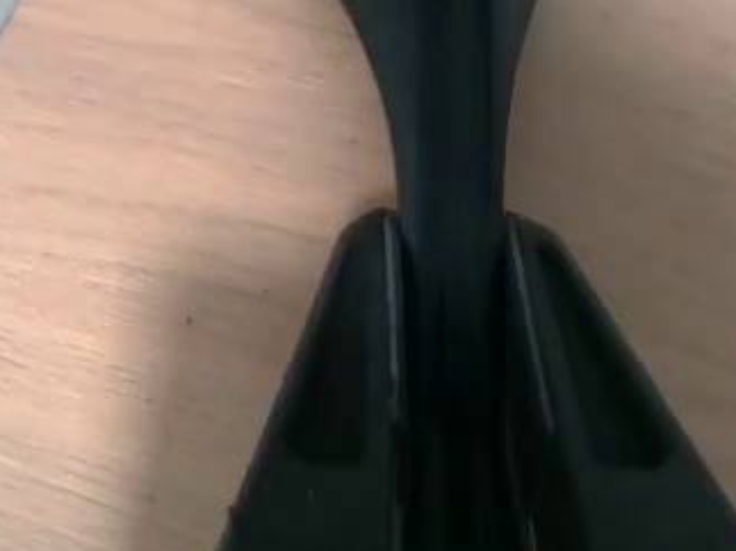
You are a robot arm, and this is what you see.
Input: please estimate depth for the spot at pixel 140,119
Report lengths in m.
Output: About 0.138 m from the camera.
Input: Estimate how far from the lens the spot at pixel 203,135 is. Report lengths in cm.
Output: It's 13.7 cm away.
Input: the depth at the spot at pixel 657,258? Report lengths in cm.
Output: That's 12.8 cm.
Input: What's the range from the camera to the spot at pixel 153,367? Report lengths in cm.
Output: Depth: 12.5 cm.
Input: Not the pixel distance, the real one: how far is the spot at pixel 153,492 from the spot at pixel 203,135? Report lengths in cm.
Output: It comes to 6.3 cm.
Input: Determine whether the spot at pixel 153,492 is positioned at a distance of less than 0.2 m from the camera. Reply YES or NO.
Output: YES
